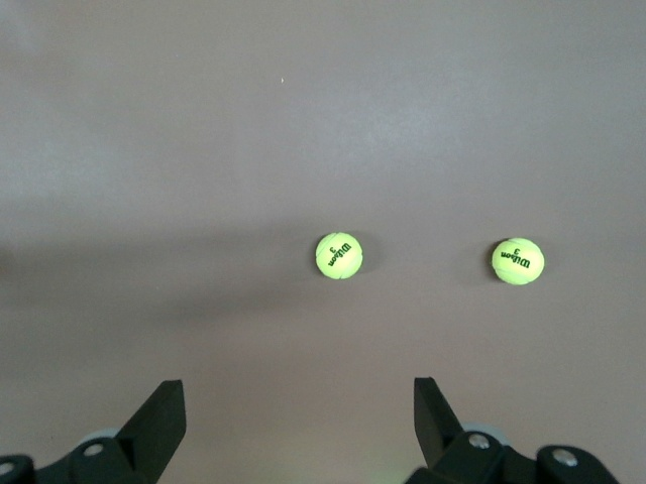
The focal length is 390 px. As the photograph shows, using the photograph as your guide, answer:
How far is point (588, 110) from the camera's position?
22.19 inches

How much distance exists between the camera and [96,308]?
625 mm

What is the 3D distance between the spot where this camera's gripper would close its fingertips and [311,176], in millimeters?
451

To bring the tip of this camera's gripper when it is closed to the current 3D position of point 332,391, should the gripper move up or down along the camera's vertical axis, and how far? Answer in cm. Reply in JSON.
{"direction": "down", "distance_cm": 18.7}

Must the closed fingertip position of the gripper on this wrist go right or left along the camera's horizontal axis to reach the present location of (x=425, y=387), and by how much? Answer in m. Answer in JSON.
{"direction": "right", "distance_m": 0.048}

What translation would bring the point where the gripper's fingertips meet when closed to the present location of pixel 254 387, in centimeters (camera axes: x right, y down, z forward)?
(-10.7, 18.1, 48.5)

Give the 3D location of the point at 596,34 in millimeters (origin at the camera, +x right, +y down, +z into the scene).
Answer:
(381, -294, 545)

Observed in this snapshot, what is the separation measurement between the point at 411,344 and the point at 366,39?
0.467 meters

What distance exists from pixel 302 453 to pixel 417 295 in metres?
0.340

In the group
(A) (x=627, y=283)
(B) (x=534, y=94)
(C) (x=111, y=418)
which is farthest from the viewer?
(C) (x=111, y=418)

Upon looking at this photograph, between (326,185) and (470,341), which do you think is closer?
(326,185)

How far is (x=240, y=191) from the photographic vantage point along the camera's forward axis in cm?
59.1

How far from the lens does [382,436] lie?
663 mm

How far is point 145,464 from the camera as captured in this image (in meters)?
0.120

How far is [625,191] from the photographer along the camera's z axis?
58.3cm

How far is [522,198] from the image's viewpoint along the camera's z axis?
587 millimetres

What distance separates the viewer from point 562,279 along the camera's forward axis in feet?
2.000

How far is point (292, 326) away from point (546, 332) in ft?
1.347

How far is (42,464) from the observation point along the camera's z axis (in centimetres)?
67.7

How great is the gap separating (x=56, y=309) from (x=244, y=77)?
476mm

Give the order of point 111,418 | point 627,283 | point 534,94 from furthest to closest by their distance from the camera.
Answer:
point 111,418 > point 627,283 > point 534,94

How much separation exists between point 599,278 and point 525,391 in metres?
0.218

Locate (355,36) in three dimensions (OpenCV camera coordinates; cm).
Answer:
(4.3, -29.3, 55.0)

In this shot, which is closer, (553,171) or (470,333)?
(553,171)

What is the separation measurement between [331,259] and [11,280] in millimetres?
517

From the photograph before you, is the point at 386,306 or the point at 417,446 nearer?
the point at 386,306

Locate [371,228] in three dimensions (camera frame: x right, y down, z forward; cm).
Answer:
(7.1, -2.3, 59.9)
